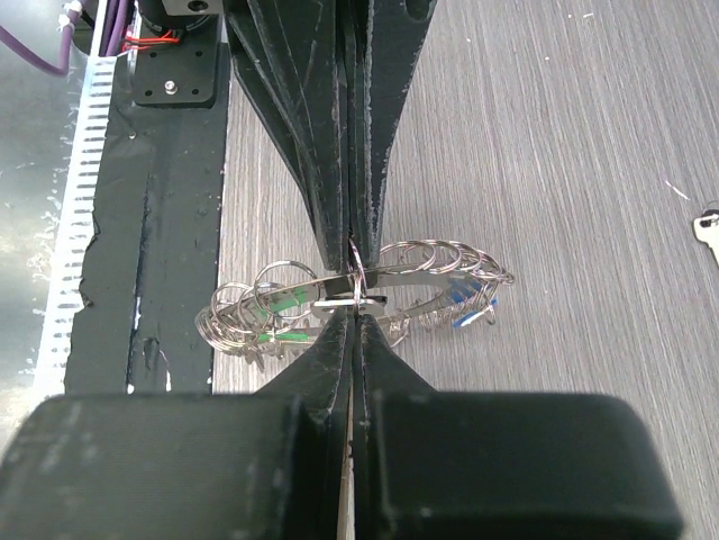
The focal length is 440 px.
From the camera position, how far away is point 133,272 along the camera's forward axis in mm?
333

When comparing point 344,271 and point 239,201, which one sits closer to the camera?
point 344,271

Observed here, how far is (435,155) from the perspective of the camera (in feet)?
1.192

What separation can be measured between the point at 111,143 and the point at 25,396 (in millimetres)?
205

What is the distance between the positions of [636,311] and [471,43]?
0.878ft

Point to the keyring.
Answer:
[357, 271]

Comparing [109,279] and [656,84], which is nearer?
[109,279]

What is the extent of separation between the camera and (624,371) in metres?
0.315

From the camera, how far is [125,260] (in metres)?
0.336

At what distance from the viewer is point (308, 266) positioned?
13.25 inches

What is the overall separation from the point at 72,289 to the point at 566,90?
17.21 inches

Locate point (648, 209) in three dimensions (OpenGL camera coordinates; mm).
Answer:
(232, 48, -351)

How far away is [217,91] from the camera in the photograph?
1.245 feet

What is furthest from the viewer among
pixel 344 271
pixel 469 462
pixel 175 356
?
pixel 175 356

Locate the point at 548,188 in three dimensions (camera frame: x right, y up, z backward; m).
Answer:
(0.152, 0.066, -0.356)

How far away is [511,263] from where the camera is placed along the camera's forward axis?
1.107 ft

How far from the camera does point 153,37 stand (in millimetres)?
381
